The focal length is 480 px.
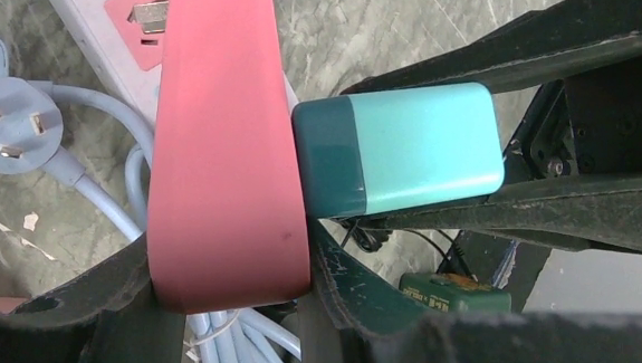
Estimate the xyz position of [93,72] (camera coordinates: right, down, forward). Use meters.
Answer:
(-0.109, -0.053, 0.219)

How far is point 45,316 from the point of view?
0.210ft

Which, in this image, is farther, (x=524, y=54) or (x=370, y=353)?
(x=524, y=54)

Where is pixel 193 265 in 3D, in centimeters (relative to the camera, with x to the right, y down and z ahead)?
(-2.3, 1.5, 8.6)

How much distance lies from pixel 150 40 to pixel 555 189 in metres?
0.17

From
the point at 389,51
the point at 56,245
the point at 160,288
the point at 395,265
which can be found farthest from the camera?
the point at 395,265

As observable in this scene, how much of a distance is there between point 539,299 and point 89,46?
43.8cm

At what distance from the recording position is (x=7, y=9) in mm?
194

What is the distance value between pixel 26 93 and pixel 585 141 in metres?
0.19

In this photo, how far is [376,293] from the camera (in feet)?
0.28

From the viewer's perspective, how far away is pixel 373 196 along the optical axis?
10.4 cm

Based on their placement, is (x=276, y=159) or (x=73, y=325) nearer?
(x=73, y=325)

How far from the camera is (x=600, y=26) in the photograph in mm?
107

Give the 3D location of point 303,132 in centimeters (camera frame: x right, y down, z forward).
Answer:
(-0.4, -1.1, 10.5)

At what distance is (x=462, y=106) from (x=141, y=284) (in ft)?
0.25

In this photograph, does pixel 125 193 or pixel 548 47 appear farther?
pixel 125 193

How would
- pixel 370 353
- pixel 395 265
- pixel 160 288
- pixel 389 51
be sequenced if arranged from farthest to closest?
pixel 395 265, pixel 389 51, pixel 160 288, pixel 370 353

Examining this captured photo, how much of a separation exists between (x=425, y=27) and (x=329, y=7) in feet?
0.28

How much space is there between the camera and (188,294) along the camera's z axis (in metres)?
0.09

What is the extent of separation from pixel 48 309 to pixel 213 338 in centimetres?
14.5

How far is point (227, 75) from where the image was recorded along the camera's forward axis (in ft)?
0.36

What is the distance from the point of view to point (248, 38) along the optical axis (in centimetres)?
11.7

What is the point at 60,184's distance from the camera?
21.7 cm
